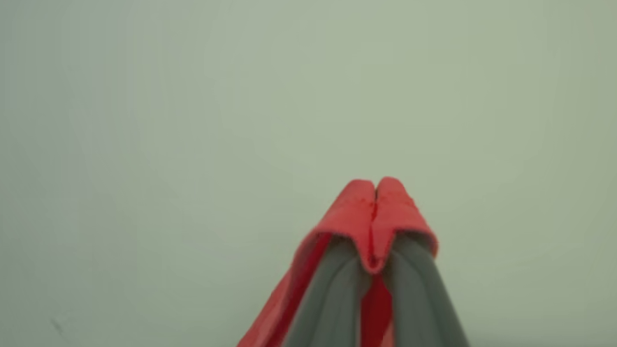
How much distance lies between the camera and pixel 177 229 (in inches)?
26.05

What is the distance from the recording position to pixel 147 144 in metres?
0.624

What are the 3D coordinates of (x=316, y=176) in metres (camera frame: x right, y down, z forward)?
(0.016, 0.006, 0.583)

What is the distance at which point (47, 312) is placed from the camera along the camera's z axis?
77.4cm

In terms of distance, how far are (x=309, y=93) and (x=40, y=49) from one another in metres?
0.429

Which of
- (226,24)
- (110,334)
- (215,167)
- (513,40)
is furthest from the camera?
(110,334)

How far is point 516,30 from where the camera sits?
45.1 centimetres

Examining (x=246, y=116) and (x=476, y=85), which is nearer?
(x=476, y=85)

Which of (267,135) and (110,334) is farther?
(110,334)

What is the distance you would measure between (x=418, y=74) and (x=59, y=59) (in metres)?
0.563

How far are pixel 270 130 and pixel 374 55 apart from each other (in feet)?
0.666

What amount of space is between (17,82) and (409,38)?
0.647 meters

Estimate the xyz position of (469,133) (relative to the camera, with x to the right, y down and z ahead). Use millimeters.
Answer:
(250, -62, 509)

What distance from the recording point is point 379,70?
1.668ft

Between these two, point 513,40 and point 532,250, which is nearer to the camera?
point 513,40

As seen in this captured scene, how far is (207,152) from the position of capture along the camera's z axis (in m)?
0.608

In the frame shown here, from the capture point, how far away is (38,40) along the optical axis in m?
0.581

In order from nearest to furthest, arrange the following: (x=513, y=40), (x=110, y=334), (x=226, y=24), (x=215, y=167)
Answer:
(x=513, y=40) < (x=226, y=24) < (x=215, y=167) < (x=110, y=334)

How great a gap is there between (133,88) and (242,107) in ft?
0.583

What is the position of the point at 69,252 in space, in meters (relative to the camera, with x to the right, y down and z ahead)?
(-0.456, 0.153, 0.719)

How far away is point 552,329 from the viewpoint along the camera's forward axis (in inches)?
22.52

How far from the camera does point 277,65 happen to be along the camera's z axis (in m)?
0.536

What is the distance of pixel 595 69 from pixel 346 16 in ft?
1.218
